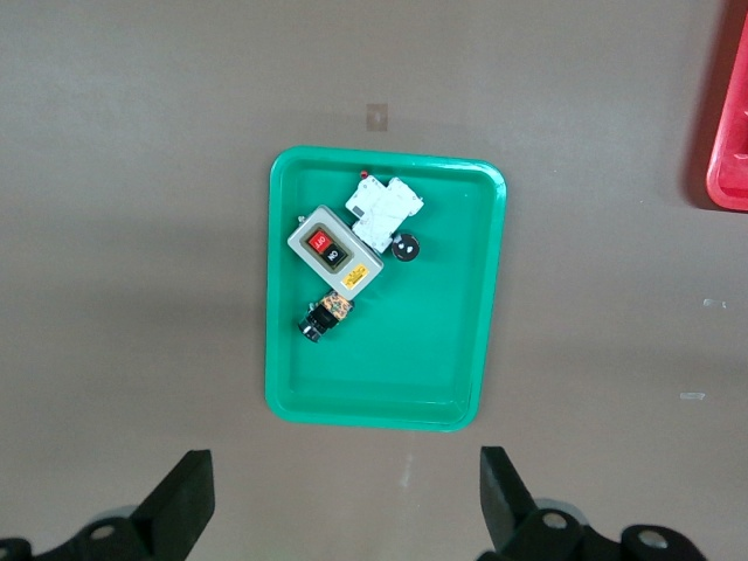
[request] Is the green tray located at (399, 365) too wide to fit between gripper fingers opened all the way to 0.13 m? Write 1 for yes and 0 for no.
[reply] 1
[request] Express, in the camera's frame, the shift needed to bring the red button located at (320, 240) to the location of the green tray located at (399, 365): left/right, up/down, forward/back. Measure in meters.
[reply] 0.088 m to the right, 0.150 m down and 0.090 m forward
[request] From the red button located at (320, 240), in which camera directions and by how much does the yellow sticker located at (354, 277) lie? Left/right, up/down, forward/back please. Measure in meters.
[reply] 0.036 m to the right, 0.040 m down and 0.012 m forward
